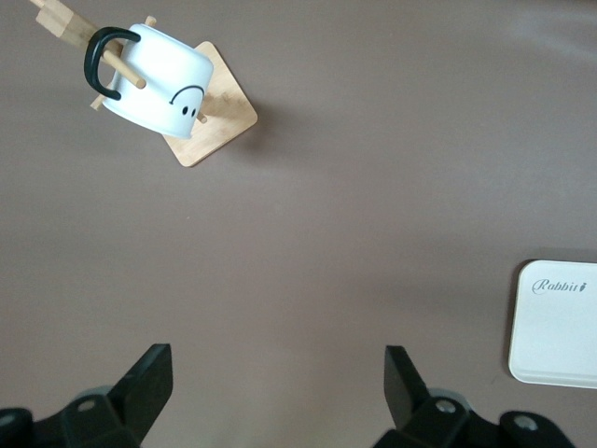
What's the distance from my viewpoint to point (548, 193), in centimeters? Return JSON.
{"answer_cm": 60.6}

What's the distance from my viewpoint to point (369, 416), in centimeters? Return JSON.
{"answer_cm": 67.3}

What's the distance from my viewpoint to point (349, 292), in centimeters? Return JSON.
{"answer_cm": 65.0}

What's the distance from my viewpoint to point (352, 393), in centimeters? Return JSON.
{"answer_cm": 67.1}

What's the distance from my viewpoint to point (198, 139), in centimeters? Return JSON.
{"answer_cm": 63.1}

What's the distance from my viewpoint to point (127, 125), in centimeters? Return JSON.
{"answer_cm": 64.8}

